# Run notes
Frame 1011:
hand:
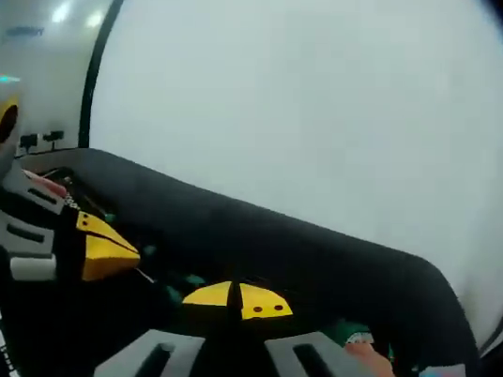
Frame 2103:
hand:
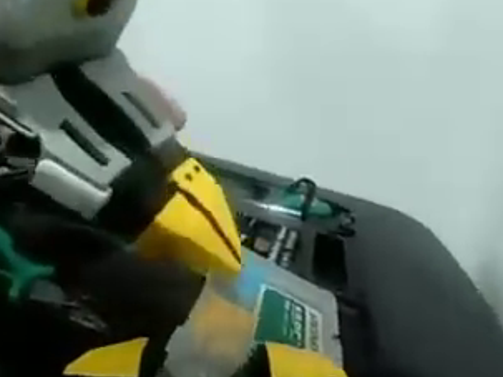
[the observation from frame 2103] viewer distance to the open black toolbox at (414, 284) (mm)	289
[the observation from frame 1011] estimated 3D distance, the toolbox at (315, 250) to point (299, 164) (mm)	169
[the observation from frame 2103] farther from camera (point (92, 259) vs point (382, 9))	point (382, 9)
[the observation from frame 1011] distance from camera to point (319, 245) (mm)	259
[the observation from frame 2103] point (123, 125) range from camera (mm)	155
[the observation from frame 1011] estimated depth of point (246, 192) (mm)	408
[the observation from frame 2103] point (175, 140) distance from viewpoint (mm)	166
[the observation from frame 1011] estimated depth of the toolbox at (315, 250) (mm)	242
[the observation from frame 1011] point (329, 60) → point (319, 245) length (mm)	322
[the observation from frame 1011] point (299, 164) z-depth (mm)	357
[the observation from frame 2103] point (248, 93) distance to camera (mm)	671
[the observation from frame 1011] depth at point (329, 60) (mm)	291
